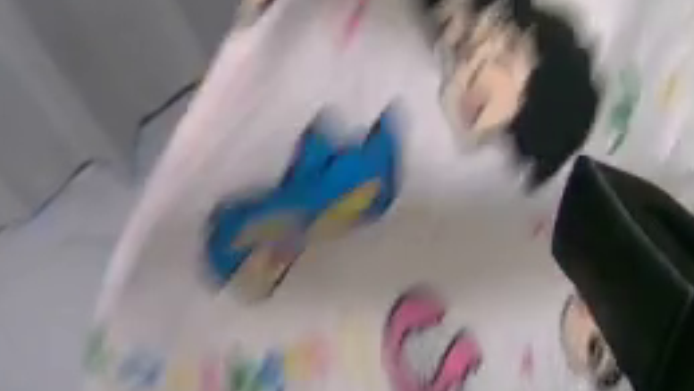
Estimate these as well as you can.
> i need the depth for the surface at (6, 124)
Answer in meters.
1.44
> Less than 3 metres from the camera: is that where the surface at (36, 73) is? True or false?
true
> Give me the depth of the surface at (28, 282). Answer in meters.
1.44
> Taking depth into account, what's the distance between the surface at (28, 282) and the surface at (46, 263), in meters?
0.05
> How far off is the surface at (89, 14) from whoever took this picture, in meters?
1.44
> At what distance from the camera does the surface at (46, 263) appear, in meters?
1.45
